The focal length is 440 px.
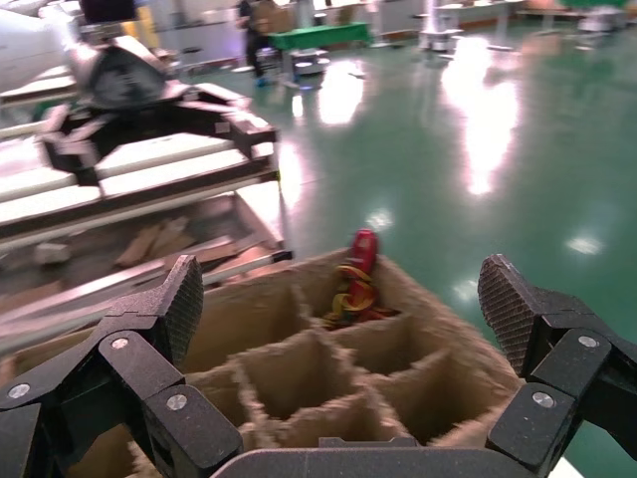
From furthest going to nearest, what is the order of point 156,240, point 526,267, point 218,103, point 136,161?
1. point 526,267
2. point 156,240
3. point 136,161
4. point 218,103

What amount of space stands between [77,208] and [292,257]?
0.617m

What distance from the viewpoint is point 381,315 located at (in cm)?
49.1

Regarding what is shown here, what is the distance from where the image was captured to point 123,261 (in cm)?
153.4

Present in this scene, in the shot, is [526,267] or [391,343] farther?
[526,267]

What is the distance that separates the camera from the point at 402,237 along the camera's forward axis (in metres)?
2.392

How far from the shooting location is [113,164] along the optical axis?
1045mm

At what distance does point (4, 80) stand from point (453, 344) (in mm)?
595

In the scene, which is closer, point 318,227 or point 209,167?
point 209,167

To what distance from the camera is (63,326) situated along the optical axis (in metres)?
1.253

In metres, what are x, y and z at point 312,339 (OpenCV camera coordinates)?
(-0.007, 0.099, 0.430)

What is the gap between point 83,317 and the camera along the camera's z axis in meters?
1.273

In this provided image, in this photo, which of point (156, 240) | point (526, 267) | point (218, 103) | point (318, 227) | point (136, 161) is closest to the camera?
point (218, 103)

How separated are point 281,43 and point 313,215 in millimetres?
3481

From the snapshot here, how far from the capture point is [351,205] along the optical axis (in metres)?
2.737

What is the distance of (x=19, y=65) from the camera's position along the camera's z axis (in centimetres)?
51.7

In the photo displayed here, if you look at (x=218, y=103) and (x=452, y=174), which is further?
(x=452, y=174)

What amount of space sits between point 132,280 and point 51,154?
1.212m

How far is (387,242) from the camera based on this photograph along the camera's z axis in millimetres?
2363

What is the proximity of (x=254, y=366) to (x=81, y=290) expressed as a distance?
1213mm

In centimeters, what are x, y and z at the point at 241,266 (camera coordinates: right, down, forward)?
(-23.8, 8.5, 133.5)

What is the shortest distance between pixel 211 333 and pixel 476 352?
0.276 meters

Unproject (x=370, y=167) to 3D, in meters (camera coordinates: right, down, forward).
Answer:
(0.383, -0.523, 3.211)
